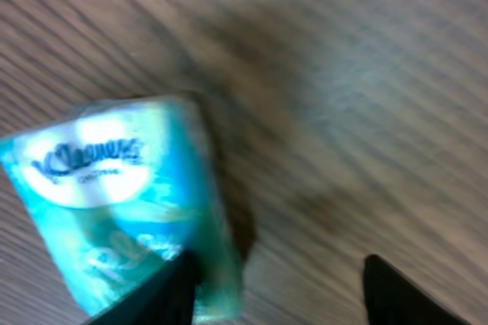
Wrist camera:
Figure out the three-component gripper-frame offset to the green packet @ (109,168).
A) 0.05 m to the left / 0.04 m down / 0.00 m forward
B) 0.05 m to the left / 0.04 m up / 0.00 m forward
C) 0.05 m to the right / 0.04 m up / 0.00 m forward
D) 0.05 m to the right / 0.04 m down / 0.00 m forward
B)
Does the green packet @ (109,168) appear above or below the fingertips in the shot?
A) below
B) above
B)
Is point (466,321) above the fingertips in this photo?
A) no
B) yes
A)
